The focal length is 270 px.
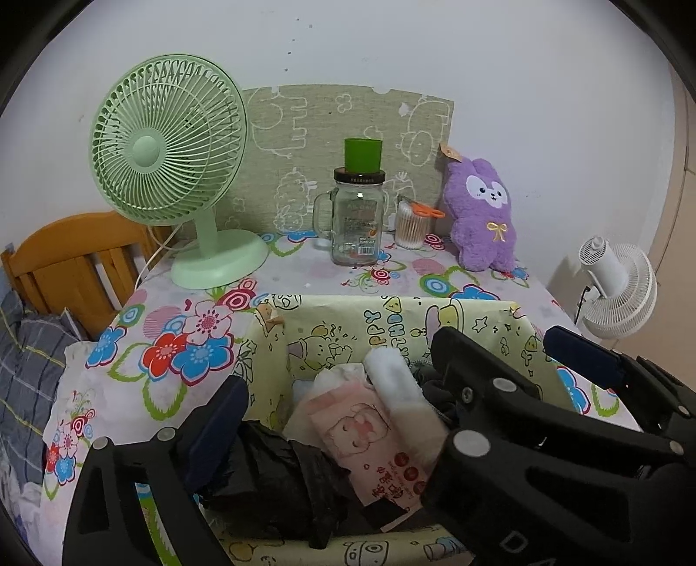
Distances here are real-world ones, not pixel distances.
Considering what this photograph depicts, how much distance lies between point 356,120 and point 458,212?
0.239 m

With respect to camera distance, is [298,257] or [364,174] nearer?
[364,174]

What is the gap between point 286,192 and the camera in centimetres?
45.8

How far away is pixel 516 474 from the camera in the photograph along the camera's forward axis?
0.034 meters

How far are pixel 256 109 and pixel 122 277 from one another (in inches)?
19.24

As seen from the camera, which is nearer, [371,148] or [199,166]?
[199,166]

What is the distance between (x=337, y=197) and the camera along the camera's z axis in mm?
347

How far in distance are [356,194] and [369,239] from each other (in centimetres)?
6.8

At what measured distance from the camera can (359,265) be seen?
40.4 centimetres

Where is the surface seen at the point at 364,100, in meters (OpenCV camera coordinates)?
(0.024, -0.352, 0.364)

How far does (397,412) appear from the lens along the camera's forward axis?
0.475ft

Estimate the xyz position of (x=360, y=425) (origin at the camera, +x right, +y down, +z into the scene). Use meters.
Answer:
(0.005, 0.070, 0.145)

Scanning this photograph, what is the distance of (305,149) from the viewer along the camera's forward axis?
1.351ft

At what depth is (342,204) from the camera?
34.9cm

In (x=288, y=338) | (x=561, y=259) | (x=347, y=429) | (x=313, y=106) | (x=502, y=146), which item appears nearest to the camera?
(x=347, y=429)

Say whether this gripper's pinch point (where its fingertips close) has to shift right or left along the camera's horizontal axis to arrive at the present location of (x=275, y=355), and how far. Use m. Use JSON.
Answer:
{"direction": "left", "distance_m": 0.052}

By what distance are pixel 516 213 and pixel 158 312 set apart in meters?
0.723

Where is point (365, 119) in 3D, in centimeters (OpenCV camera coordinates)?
(2.5, -32.2, 38.7)

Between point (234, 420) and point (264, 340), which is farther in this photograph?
point (264, 340)

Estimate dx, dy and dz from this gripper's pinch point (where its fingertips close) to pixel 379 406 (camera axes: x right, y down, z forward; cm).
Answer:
(1.7, 2.7, 2.3)

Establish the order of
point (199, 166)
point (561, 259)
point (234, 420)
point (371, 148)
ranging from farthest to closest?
point (561, 259) > point (371, 148) > point (199, 166) > point (234, 420)

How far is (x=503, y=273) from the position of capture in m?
0.421

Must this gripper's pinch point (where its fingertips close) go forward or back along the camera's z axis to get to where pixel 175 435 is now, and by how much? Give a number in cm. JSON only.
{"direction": "back", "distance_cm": 6.6}

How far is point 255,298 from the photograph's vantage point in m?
0.335

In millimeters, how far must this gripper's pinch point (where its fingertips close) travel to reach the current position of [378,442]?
47

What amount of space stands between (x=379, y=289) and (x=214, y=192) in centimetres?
24.8

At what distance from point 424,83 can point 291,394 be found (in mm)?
518
